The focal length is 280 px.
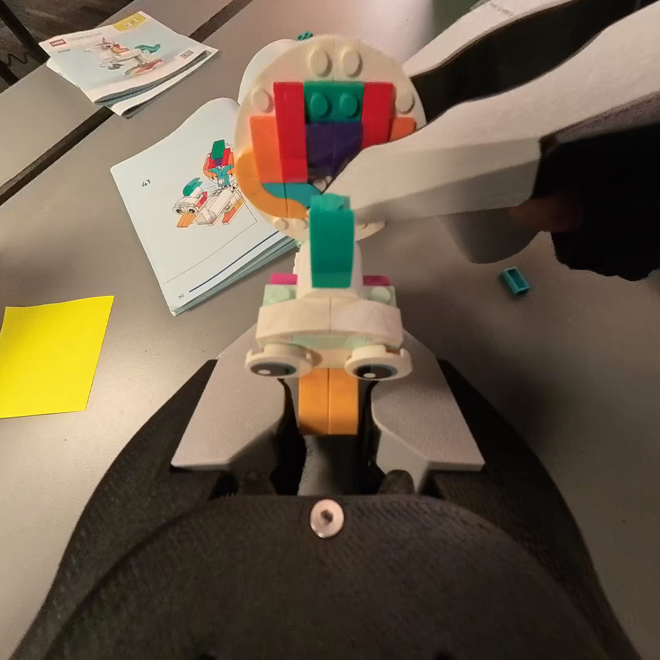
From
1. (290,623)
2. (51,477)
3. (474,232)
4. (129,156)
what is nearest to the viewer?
(290,623)

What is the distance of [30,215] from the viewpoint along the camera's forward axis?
23.4 cm

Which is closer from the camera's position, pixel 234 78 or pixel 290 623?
pixel 290 623

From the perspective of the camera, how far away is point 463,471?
6.2cm

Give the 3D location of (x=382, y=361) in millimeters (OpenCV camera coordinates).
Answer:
(12, 7, 61)

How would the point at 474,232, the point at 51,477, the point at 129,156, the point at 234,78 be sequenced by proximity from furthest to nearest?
the point at 234,78, the point at 129,156, the point at 51,477, the point at 474,232

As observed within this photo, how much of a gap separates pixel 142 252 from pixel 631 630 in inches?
12.56

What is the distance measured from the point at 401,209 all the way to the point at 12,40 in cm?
368.8

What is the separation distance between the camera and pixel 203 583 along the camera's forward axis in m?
0.043

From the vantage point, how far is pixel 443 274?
0.553 ft

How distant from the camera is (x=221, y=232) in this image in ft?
0.631

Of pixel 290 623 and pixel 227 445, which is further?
pixel 227 445

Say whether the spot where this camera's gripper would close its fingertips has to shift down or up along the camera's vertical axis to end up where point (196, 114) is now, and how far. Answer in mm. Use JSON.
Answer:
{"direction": "up", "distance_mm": 173}

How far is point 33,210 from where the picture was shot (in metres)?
0.236

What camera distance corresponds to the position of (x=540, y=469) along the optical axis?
6.2 cm

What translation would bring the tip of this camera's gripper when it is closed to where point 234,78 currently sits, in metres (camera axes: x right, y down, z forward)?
(-0.095, -0.234, 0.123)

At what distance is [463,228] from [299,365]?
0.072 meters

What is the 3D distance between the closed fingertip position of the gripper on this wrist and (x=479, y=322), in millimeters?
84

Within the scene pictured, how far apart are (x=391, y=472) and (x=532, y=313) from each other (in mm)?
142

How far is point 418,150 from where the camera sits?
0.227 ft

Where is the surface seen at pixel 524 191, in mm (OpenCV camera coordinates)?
(46, -33, 66)

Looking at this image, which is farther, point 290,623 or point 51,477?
point 51,477

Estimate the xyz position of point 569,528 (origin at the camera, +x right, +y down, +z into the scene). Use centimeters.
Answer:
(4.5, 3.8, 5.3)

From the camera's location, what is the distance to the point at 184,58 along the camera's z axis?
11.47 inches

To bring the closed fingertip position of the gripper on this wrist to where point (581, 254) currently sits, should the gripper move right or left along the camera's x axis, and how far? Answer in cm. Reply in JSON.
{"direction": "right", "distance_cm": 7.4}

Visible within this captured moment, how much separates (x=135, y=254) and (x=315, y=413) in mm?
200

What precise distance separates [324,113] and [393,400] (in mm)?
83
